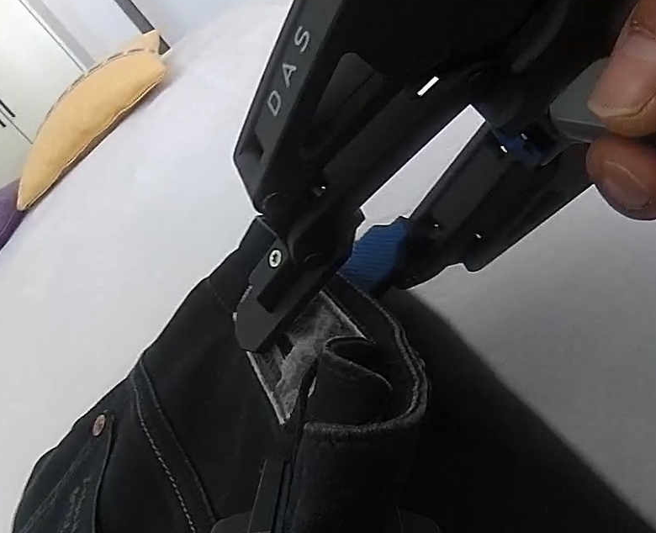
> nearer the camera? the surface at (371,143) or the bed at (138,271)
Answer in a sentence.
Measured from the camera, the closer of the surface at (371,143) and the bed at (138,271) is the surface at (371,143).
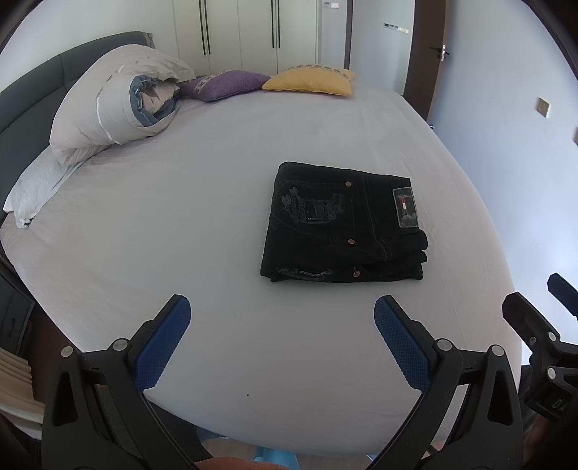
> nearer the camera? the surface at (140,311) or the yellow cushion at (311,81)
Answer in a sentence.
Measured from the camera, the closer of the surface at (140,311) and the yellow cushion at (311,81) is the surface at (140,311).
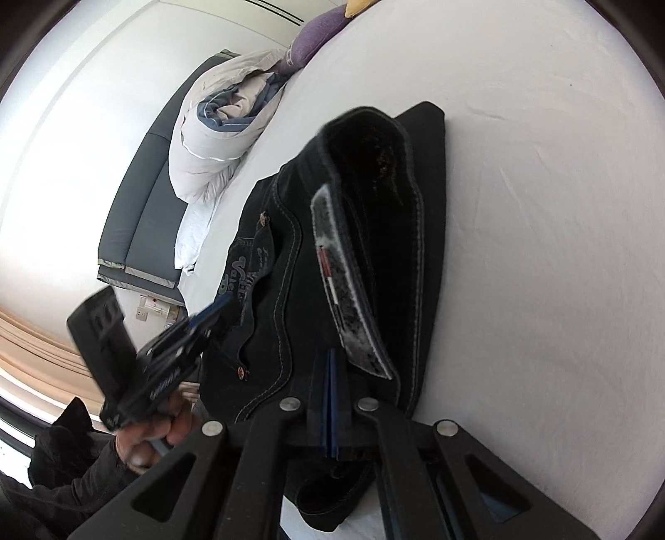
> nearer the camera? the surface at (411,332) or the surface at (407,89)
Answer in a sentence.
Measured from the camera, the closer of the surface at (411,332) and the surface at (407,89) is the surface at (411,332).
